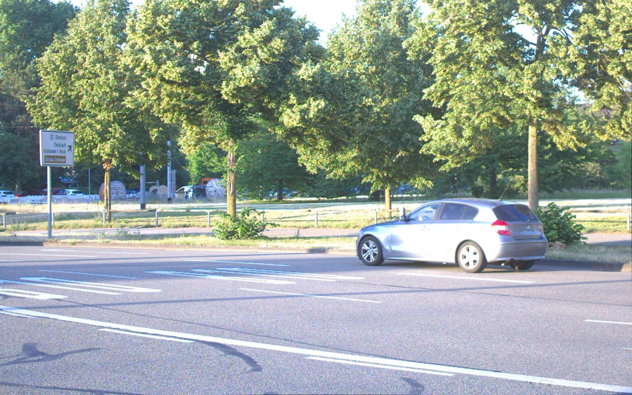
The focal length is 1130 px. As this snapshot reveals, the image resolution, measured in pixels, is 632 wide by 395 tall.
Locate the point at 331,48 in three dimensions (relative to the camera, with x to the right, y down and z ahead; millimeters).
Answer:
(537, -4252, 33407)

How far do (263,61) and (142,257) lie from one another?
752cm

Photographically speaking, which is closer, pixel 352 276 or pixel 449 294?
pixel 449 294

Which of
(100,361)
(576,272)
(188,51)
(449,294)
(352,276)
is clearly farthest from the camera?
(188,51)

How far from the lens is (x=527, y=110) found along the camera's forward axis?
25507 mm

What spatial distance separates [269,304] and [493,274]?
7117 mm

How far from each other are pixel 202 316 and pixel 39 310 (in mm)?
2255

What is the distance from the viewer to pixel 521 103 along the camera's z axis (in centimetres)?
2666

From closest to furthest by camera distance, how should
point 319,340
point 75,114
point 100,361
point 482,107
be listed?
point 100,361 < point 319,340 < point 482,107 < point 75,114

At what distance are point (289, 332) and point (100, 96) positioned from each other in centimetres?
3253

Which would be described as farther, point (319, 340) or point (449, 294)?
point (449, 294)

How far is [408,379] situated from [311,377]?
79cm

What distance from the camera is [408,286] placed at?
18.3 m

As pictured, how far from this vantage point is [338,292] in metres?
17.1

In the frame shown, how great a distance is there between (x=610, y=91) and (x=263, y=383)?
19171 mm

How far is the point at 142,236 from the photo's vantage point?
36977mm

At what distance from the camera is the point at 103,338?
11555 millimetres

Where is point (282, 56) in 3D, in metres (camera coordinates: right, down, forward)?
(-0.88, -3.89, 32.14)

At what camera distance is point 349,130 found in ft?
109

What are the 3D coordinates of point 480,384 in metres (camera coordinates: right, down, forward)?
(1.32, 1.51, 8.94)

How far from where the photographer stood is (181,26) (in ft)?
103

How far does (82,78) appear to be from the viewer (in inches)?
1828

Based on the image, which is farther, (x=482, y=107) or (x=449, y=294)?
(x=482, y=107)
